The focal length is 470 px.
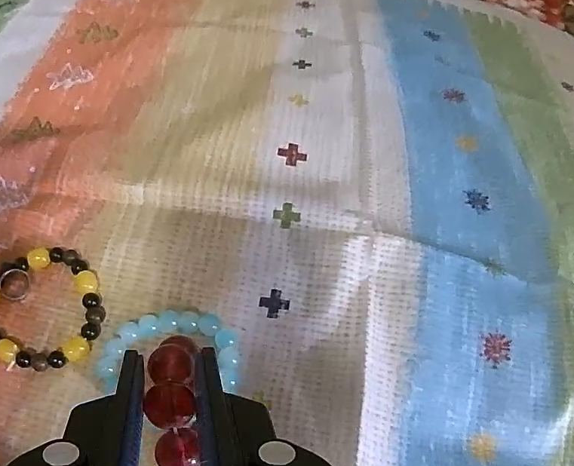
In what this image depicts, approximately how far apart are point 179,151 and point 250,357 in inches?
5.81

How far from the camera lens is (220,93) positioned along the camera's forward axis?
1.132ft

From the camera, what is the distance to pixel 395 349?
0.245m

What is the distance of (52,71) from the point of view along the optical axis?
34.2 centimetres

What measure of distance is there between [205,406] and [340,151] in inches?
9.94

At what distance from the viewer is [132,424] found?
0.280 feet

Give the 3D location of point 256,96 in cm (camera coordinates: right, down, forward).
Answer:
(-2.0, -10.4, 34.6)

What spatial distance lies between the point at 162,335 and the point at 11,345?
0.272ft

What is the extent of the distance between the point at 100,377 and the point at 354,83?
298 mm

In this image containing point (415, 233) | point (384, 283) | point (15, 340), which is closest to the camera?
point (15, 340)

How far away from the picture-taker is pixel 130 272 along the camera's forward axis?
25.0cm

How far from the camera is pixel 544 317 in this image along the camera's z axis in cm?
27.3

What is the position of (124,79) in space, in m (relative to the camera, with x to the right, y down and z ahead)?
(-0.126, -0.126, 0.345)

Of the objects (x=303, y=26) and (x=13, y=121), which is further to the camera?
(x=303, y=26)

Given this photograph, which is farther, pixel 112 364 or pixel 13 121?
pixel 13 121

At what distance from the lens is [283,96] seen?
1.148ft

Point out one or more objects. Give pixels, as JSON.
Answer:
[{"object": "yellow-and-dark bead bracelet", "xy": [42, 308]}, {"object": "small ring", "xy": [13, 283]}, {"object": "blue bracelet", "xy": [136, 332]}]

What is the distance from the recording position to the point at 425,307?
0.850 feet
